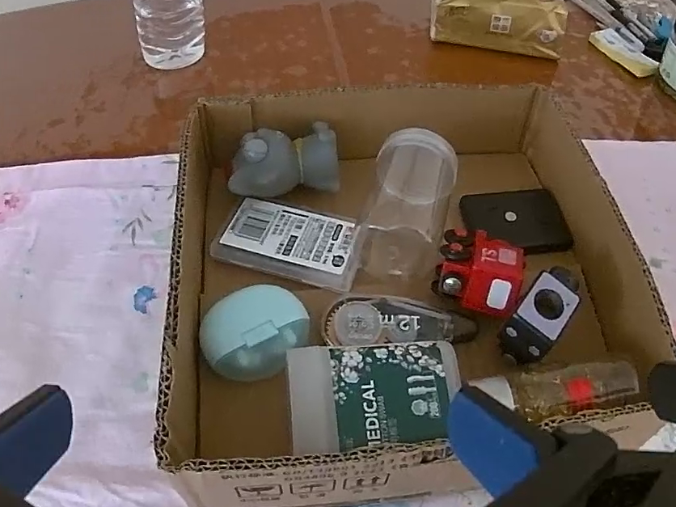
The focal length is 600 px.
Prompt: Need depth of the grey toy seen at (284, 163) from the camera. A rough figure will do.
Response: Depth: 37 centimetres.

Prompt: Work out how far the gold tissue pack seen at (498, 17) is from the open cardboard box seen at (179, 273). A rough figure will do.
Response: Around 40 centimetres, point to point.

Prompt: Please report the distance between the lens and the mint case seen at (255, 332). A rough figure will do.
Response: Around 31 centimetres.

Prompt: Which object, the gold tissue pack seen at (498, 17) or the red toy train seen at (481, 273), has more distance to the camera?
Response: The gold tissue pack is further away.

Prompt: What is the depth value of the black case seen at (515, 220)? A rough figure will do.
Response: I'd estimate 37 centimetres.

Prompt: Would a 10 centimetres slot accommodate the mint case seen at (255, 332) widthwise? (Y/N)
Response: Y

